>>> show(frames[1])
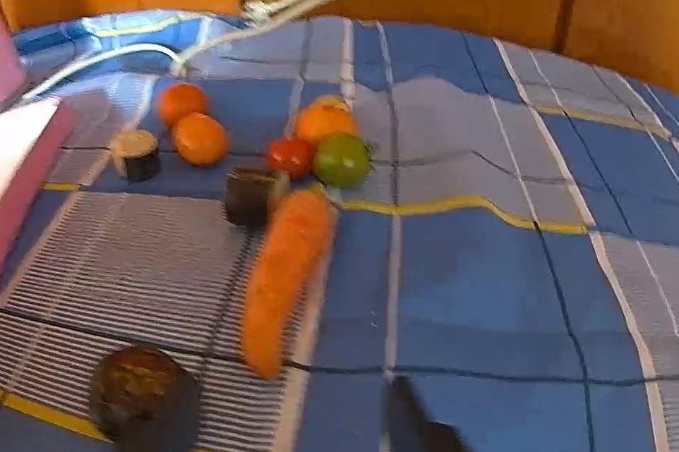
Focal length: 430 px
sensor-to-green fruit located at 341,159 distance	9.8 inches.
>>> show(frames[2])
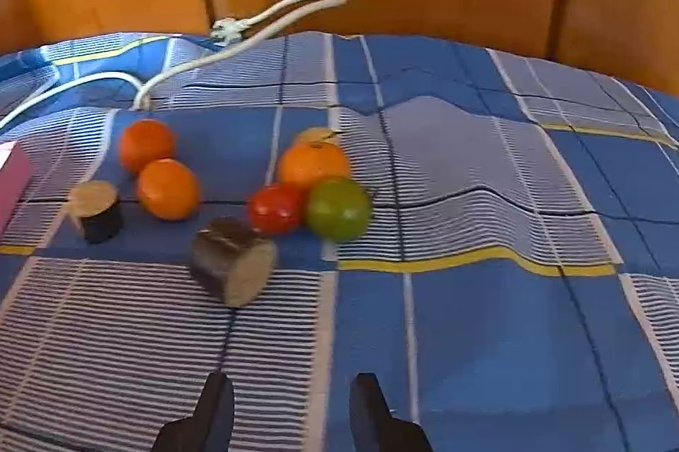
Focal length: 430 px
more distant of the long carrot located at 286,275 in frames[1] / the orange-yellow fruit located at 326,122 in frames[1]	The orange-yellow fruit.
